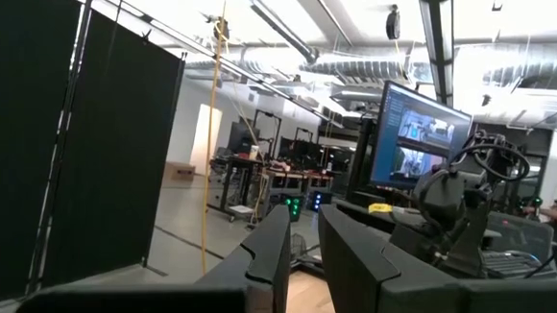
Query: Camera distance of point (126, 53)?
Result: 6.8 feet.
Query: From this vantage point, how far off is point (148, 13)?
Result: 12.9 feet.
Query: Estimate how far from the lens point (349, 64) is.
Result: 15.3 feet.
